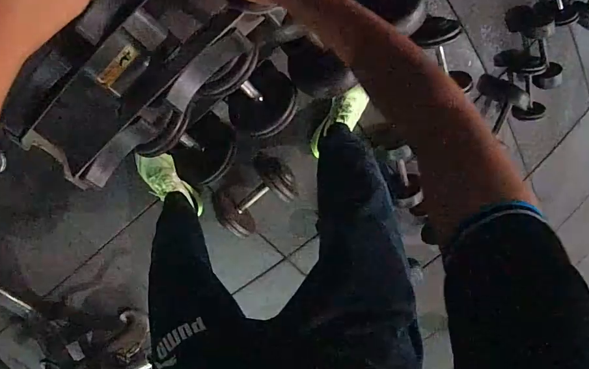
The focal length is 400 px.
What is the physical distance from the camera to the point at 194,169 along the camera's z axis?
1021 millimetres

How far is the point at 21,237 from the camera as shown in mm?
1269

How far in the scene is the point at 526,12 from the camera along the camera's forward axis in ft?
3.967

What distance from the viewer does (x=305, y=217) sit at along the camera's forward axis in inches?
56.74

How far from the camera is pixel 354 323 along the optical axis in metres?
0.541

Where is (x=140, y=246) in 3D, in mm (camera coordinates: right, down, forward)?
(-542, 231, 1358)

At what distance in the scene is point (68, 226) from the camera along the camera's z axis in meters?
1.287

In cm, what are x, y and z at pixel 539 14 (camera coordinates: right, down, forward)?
(95.4, -58.0, 119.7)

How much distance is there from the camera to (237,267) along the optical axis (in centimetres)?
138.4

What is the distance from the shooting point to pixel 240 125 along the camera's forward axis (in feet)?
3.401

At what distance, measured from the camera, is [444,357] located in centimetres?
48.1

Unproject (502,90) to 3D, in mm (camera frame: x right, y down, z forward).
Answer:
(791, -318, 1321)
